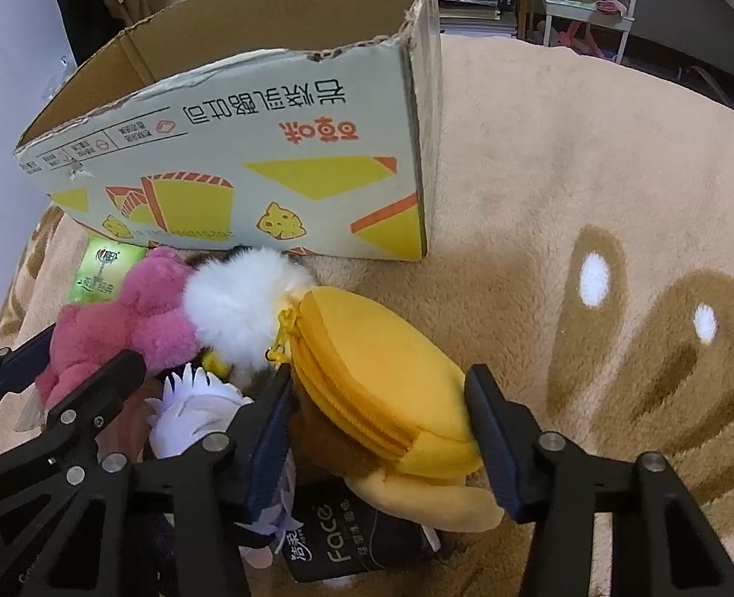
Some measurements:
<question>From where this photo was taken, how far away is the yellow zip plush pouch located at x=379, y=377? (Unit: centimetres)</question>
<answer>roughly 9.8 centimetres</answer>
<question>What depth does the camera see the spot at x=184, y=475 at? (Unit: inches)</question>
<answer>roughly 2.5 inches</answer>
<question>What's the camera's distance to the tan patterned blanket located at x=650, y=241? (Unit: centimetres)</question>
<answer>roughly 15.8 centimetres</answer>
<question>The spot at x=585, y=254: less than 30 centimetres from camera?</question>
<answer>yes</answer>
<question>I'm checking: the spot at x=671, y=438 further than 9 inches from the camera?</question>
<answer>no</answer>
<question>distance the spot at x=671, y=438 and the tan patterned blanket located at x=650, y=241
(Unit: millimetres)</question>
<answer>roughly 109 millimetres</answer>
